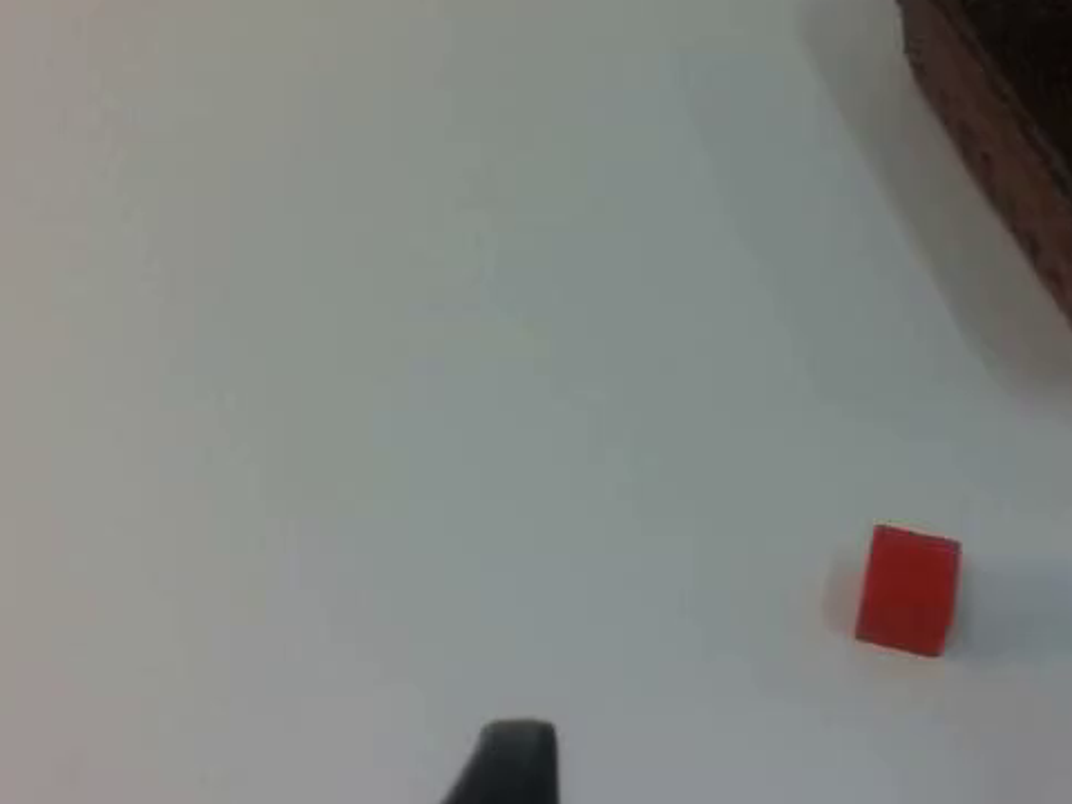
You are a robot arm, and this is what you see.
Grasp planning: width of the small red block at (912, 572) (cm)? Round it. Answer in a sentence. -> The small red block at (912, 572) measures 3 cm across.
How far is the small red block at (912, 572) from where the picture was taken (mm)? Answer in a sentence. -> The small red block at (912, 572) has a depth from the camera of 446 mm.
